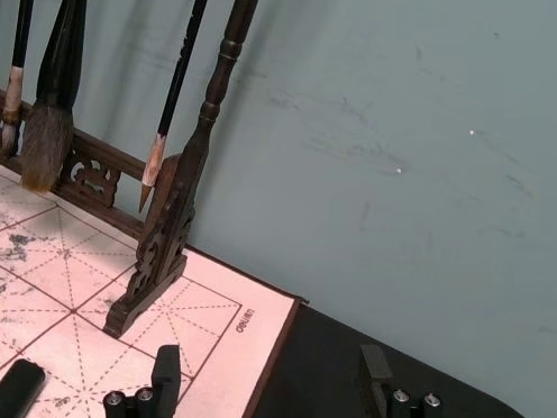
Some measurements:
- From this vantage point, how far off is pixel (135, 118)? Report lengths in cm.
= 42.0
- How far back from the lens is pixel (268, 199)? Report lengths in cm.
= 41.6
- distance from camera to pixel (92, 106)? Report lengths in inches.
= 16.8
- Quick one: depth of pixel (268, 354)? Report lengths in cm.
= 34.1
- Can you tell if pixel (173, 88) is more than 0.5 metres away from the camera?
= no
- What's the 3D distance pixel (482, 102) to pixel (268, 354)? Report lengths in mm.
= 256
